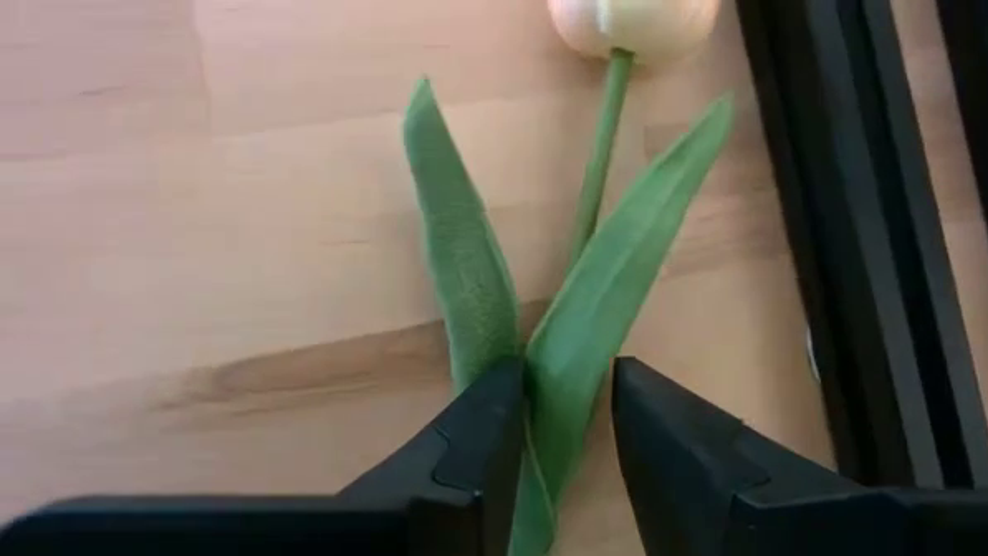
Q: lateral offset of the tulip stem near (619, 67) from the end effector's fingertips.
0.3 inches right

The gripper tips — how far from the cream tulip near (656, 27)?
2.8 inches

tcp to the tulip stem along the approach axis, how far
0.9 inches

